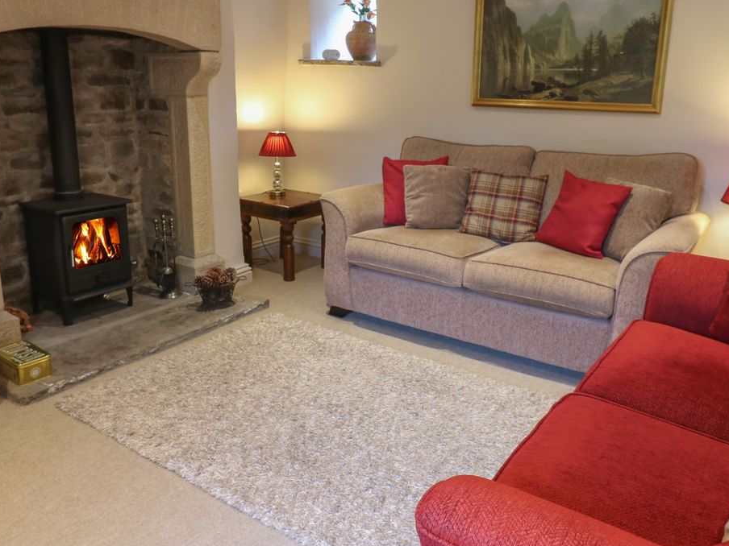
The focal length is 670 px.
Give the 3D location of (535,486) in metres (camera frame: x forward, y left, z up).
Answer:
(1.54, -0.39, -0.48)

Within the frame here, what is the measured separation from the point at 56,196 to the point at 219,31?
1326 millimetres

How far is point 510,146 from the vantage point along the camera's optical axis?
4.10 meters

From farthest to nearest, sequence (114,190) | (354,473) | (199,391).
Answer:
1. (114,190)
2. (199,391)
3. (354,473)

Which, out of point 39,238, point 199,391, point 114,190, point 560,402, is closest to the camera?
point 560,402

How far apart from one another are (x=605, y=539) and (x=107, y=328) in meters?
3.09

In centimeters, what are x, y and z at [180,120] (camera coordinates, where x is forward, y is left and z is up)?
(398, 110, 92)

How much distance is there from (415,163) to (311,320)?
1121mm

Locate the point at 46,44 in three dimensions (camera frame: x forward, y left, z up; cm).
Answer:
(345, 166, 120)

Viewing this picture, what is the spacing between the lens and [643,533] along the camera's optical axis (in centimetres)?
139

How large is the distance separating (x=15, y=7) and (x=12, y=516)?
84.3 inches

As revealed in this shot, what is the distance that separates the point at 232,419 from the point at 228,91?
7.38ft

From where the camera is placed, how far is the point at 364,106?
4685mm

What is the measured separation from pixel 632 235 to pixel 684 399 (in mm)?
1525

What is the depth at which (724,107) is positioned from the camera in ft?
11.4

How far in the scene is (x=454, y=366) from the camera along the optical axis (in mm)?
3369

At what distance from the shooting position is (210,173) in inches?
162

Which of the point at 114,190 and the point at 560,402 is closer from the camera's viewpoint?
the point at 560,402

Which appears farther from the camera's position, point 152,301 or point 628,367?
point 152,301

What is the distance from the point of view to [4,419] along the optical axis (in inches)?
110

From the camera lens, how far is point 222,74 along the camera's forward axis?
4099 millimetres

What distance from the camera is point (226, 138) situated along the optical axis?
13.8 ft

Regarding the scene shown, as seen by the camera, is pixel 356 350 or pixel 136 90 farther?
pixel 136 90
